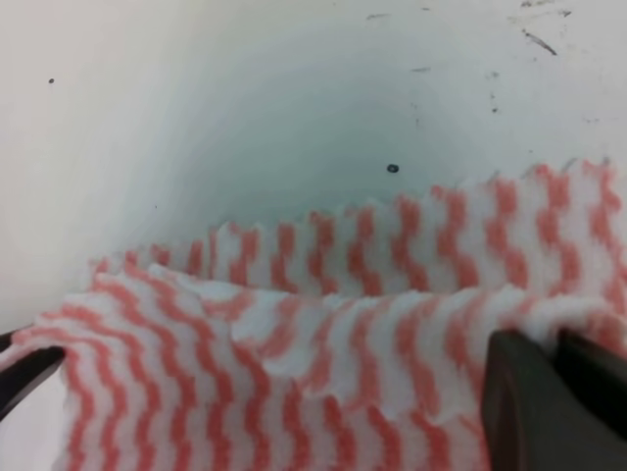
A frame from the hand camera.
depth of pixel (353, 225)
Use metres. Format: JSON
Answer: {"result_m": 0.200}
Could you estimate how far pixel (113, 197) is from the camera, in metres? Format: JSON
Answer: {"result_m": 0.244}
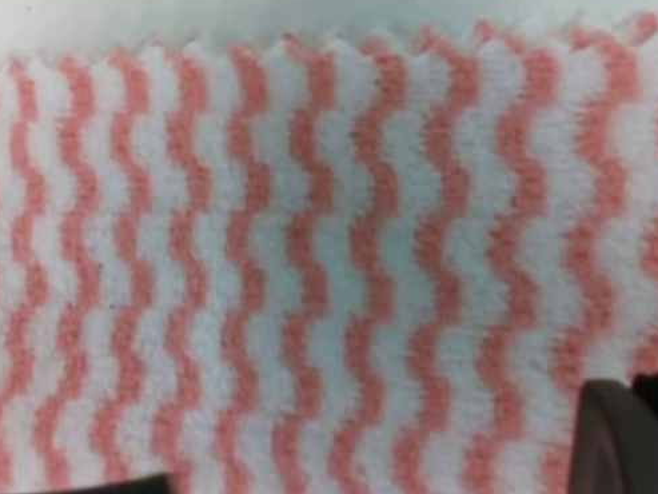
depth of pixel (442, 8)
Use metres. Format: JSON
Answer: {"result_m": 0.174}
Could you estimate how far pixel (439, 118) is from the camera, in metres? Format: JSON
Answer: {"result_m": 0.172}
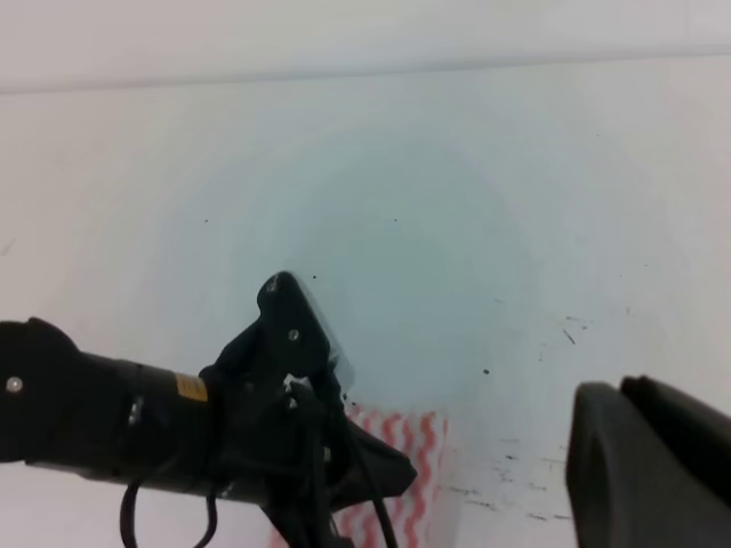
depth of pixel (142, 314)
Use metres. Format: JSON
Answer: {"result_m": 0.611}
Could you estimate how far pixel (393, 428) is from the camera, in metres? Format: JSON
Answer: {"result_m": 0.465}
